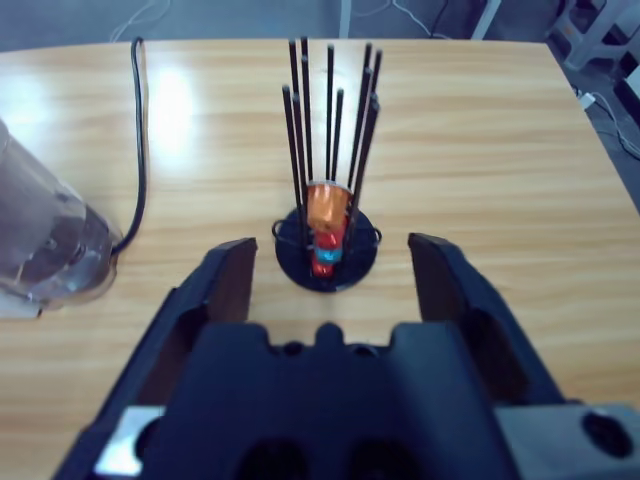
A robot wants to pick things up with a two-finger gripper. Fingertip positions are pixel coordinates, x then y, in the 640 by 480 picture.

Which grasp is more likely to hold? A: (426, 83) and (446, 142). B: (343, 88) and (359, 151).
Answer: B

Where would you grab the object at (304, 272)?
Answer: [[287, 209], [378, 205]]

